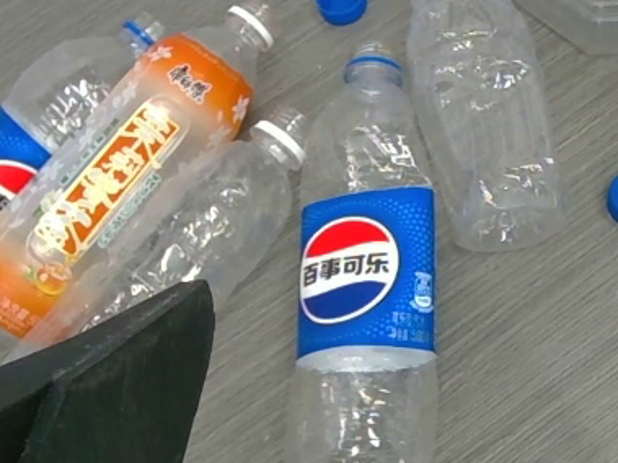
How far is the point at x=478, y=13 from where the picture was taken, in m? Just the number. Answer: 0.345
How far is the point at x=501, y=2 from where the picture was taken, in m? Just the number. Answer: 0.355
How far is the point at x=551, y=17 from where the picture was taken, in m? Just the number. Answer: 0.375
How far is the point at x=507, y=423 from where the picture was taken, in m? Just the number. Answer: 0.316
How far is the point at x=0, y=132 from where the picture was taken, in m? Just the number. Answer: 0.405
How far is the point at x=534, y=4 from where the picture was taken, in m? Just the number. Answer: 0.380
